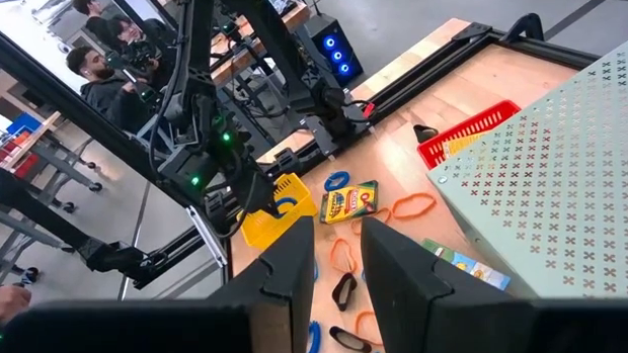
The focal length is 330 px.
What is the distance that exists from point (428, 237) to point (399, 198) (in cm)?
9.5

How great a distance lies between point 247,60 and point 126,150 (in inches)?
52.67

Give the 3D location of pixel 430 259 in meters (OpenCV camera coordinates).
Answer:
(0.027, 0.019, 0.075)

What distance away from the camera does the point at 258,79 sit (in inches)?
117.77

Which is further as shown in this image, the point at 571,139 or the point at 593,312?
the point at 571,139

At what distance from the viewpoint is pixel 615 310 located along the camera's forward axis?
3.5 cm

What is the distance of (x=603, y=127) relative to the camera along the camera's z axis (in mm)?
305

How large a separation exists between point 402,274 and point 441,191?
1.035 feet

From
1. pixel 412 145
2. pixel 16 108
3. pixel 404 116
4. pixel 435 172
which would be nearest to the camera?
pixel 435 172

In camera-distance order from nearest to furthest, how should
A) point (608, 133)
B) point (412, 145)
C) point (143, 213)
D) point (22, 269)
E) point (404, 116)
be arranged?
1. point (608, 133)
2. point (412, 145)
3. point (404, 116)
4. point (143, 213)
5. point (22, 269)

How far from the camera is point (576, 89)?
34.7cm

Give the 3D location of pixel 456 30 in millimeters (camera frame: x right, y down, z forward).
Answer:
(342, -351, 789)

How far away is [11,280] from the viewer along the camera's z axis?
3430mm

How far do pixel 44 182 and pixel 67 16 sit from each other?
6.835ft

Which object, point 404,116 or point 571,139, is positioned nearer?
point 571,139

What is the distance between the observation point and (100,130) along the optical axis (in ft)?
1.95

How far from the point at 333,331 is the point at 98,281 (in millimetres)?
3131

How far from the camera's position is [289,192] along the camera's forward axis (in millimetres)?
694

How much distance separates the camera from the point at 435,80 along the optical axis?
71.3 centimetres

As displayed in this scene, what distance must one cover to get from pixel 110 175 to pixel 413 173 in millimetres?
5119

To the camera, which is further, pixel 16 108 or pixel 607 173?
pixel 16 108

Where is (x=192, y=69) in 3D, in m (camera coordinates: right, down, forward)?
(-0.173, -0.154, 0.467)

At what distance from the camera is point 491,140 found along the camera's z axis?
0.36 metres
